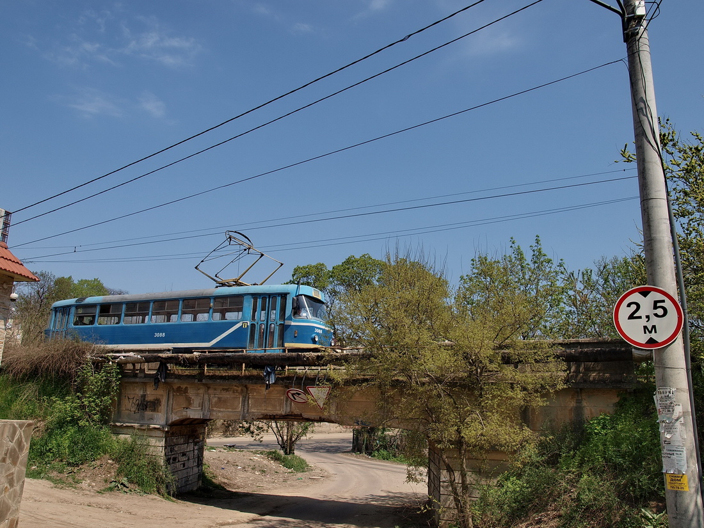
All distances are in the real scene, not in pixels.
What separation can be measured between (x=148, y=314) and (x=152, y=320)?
337mm

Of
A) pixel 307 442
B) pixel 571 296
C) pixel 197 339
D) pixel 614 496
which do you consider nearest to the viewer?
pixel 614 496

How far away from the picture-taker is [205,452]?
30328mm

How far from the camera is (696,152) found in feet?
37.0

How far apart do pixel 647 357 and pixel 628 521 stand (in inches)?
152

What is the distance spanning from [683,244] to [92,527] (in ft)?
51.4

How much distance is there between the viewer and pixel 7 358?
20.9 metres

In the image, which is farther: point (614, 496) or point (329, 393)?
point (329, 393)

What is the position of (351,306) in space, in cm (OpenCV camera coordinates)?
(-2, 111, 1338)

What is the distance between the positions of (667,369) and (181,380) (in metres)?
16.8

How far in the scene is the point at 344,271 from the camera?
39219 millimetres

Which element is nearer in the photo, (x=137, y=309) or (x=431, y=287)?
(x=431, y=287)

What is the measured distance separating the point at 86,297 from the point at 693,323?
75.3 ft

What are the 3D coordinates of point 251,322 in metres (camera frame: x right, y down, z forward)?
(-3.71, 2.17, 19.00)

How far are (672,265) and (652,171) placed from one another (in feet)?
3.75

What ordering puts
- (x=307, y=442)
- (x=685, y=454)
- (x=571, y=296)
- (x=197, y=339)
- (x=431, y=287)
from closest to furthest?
1. (x=685, y=454)
2. (x=431, y=287)
3. (x=197, y=339)
4. (x=571, y=296)
5. (x=307, y=442)

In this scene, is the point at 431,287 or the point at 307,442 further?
the point at 307,442

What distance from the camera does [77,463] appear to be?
18.4 m

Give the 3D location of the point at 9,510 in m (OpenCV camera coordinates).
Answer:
(-6.44, 4.63, 9.70)

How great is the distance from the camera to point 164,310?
20.9 meters

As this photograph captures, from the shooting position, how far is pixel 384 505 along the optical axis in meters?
22.0

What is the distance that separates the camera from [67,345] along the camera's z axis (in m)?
20.0

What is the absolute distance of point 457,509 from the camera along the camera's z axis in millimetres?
12883
